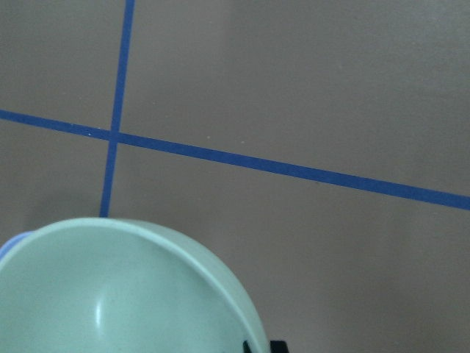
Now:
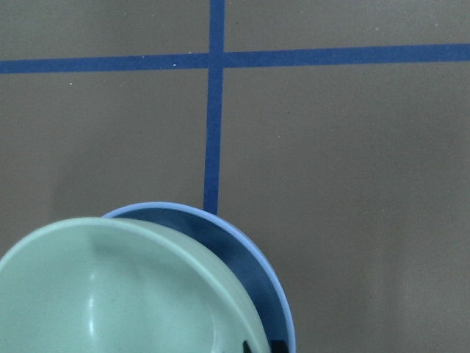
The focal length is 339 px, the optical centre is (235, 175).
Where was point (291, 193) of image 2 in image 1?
hidden
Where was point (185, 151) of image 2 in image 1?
[89, 193]
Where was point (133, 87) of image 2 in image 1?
[62, 144]
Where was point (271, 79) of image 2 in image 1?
[145, 156]
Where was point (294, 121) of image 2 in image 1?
[155, 186]
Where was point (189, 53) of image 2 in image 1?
[98, 128]
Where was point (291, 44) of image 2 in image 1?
[159, 135]
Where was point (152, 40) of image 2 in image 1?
[77, 115]
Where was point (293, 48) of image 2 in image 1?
[160, 138]
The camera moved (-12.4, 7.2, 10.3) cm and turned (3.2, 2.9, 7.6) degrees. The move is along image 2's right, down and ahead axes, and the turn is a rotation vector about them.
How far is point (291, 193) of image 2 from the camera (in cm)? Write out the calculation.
Same point in image 1: hidden, so can't triangulate
Estimated depth ≈ 21.1 cm
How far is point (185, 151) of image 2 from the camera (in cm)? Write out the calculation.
Same point in image 1: (89, 193)
Lens distortion: small
Without the rotation = (89, 193) rotated by (-3.2, -2.9, -7.6) degrees = (72, 234)
Shift in x = 72 − 185 = -113 px
Pixels from centre = 72 − 235 = -163 px
Depth = (focal length × move right − pixels from centre × move ahead) ÷ shift = (339 × (-12.4) − (-163) × 10.3) ÷ (-113) = (-4203.6 − (-1678.9)) ÷ (-113) = -2524.7 ÷ (-113) = 22.3 cm
